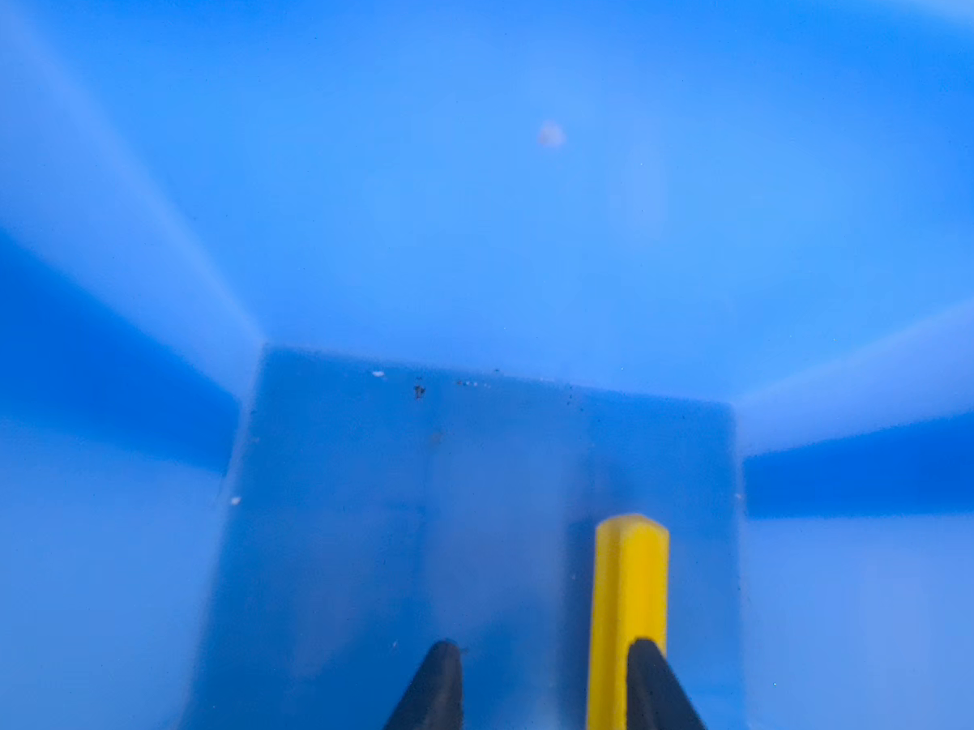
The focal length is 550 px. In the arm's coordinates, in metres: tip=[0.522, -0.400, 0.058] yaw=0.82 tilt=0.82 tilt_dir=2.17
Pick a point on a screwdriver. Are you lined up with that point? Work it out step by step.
Screwdriver: pixel (627, 582)
Going straight down, the gripper lands at: (507, 641)
Error right in the picture ≈ 0.023 m
Error up in the picture ≈ 0.012 m
Picture right, in the arm's axes = (cos(yaw), sin(yaw)) = (cos(0.82), sin(0.82)) = (0.682, 0.731)
Picture up, in the arm's axes = (-sin(yaw), cos(yaw)) = (-0.731, 0.682)
Move = error right × picture right + error up × picture up = 0.023 × (0.682, 0.731) + 0.012 × (-0.731, 0.682) = (0.007, 0.025) m
New position = tip + move = (0.522, -0.400) + (0.007, 0.025) = (0.529, -0.375) m
Distance to move = √(0.007² + 0.025²) = 0.026 m
Lined up (within 0.02 m)? 0.026 ≥ 0.02, so no
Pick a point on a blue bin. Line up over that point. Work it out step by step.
Blue bin: pixel (536, 110)
Going straight down, the gripper lands at: (507, 641)
Error right in the picture ≈ -0.014 m (as if seen from straight overhead; perspective puts the point's pixel right of the landing spot)
Error up in the picture ≈ 0.058 m
Picture right, in the arm's axes = (cos(yaw), sin(yaw)) = (cos(0.82), sin(0.82)) = (0.682, 0.731)
Picture up, in the arm's axes = (-sin(yaw), cos(yaw)) = (-0.731, 0.682)
Move = error right × picture right + error up × picture up = -0.014 × (0.682, 0.731) + 0.058 × (-0.731, 0.682) = (-0.052, 0.029) m
New position = tip + move = (0.522, -0.400) + (-0.052, 0.029) = (0.470, -0.371) m
Distance to move = √((-0.052)² + 0.029²) = 0.060 m
Lined up before the move (within 0.02 m)? 0.060 ≥ 0.02, so no
